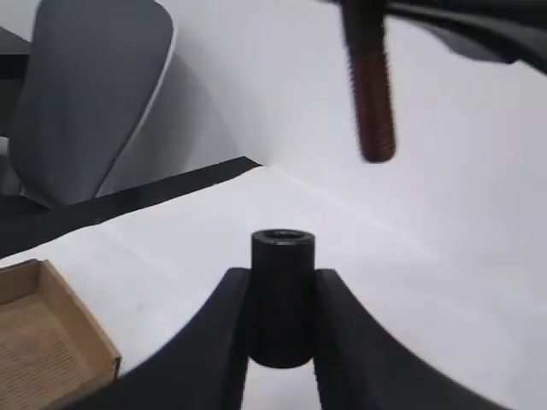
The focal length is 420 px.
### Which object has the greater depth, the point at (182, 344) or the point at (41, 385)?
point at (41, 385)

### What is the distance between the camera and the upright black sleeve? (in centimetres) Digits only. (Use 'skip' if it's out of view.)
10.5

